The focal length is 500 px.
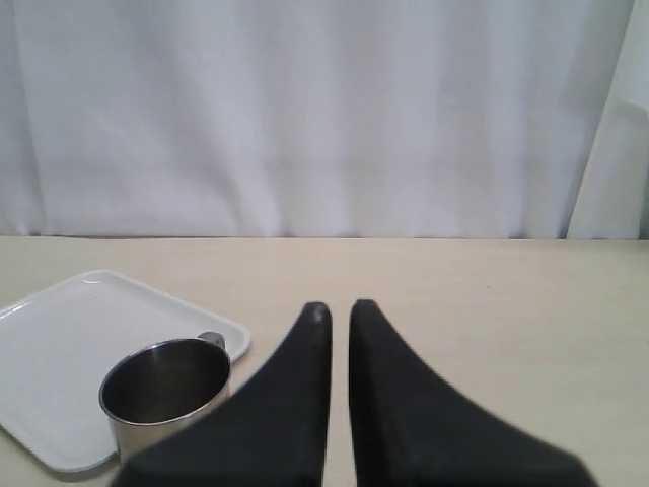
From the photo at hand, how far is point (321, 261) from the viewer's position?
665mm

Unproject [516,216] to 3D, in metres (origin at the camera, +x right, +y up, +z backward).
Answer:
(0.277, 0.009, -0.720)

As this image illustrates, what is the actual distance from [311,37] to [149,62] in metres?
0.207

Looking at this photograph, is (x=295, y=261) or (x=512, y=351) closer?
(x=512, y=351)

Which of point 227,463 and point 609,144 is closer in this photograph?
point 227,463

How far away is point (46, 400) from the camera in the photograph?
0.425 meters

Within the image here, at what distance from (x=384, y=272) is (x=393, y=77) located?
0.248 metres

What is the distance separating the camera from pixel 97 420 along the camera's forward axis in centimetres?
40.5

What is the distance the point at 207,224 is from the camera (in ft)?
2.402

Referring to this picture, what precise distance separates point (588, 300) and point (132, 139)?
0.607 metres

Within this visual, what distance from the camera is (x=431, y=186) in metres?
0.700

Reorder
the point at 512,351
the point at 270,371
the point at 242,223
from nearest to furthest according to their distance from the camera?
the point at 270,371 < the point at 512,351 < the point at 242,223

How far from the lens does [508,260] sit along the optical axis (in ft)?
2.208

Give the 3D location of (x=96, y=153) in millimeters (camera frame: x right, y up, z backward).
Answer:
(-310, 95, -688)

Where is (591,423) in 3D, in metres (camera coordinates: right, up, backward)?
(0.217, -0.163, -0.409)

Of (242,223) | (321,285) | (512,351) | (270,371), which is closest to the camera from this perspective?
(270,371)

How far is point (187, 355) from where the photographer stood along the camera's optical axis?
375mm

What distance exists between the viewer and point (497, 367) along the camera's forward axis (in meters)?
0.471

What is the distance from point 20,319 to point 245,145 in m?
0.331

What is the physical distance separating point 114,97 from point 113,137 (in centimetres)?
5.4

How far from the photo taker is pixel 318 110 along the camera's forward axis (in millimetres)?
655

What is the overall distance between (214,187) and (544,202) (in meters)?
0.466
